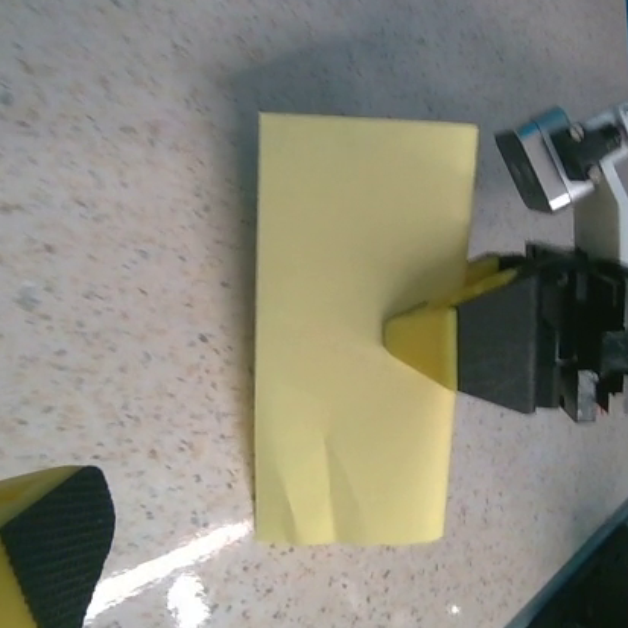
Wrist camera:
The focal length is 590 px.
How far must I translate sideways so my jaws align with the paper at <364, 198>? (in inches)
Left: 0.5 in
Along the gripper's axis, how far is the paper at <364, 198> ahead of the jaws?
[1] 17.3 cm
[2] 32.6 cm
1
